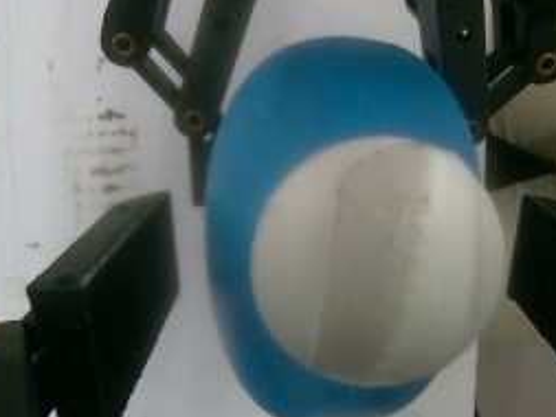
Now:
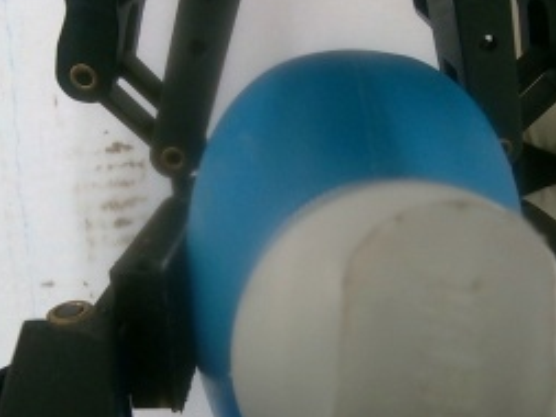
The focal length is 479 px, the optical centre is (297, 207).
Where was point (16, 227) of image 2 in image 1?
[4, 187]
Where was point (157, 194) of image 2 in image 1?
[148, 162]
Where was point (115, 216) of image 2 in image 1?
[104, 181]
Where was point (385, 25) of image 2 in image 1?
[376, 13]
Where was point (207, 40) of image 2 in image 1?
moved
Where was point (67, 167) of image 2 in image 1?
[58, 131]
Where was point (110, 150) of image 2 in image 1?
[103, 117]
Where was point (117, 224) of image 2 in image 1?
[106, 190]
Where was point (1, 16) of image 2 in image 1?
out of view
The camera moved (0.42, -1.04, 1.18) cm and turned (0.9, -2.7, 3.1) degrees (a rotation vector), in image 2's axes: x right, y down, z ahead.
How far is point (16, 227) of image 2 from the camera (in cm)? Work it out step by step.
In image 1: (4, 187)
Lens distortion: small
With the camera's turn undone = (4, 187) rotated by (-0.9, 2.7, -3.1) degrees = (34, 210)
Parallax in x = 34 - 16 = 18 px
Pixels from centre = 34 - 297 = -263 px
Depth = (focal length * move right - pixels from centre * move ahead) / parallax = (479 * 0.42 - (-263) * 1.18) / 18 = (201.18 - (-310.34)) / 18 = 511.52 / 18 = 28.4 cm
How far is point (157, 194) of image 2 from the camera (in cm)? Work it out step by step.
In image 1: (148, 162)
Lens distortion: small
With the camera's turn undone = (148, 162) rotated by (-0.9, 2.7, -3.1) degrees = (171, 178)
Parallax in y = 178 - 194 = -16 px
Pixels from centre = 178 - 207 = -29 px
Depth = (focal length * move down - pixels from centre * move ahead) / parallax = (479 * (-1.04) - (-29) * 1.18) / (-16) = (-498.16 - (-34.22)) / (-16) = -463.94 / (-16) = 29.0 cm
